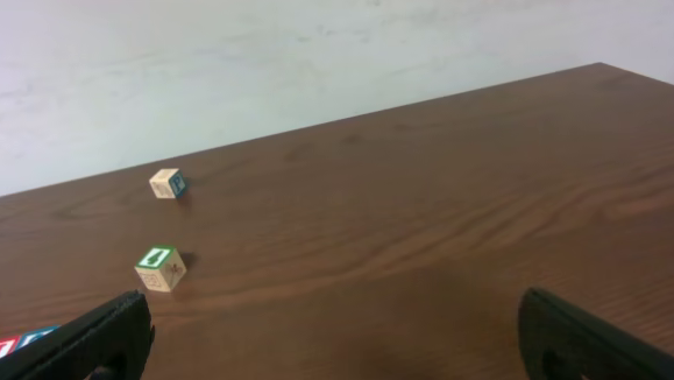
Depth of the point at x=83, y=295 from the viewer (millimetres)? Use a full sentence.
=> The point at x=83, y=295 sits 371 mm from the camera.
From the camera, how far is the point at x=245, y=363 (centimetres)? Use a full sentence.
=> The camera sees the point at x=245, y=363 at a depth of 28.4 cm.
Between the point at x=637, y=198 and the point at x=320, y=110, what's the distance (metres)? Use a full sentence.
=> The actual distance between the point at x=637, y=198 and the point at x=320, y=110 is close to 0.429 m.
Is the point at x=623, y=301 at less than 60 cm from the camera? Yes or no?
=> yes
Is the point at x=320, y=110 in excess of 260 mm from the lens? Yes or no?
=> yes
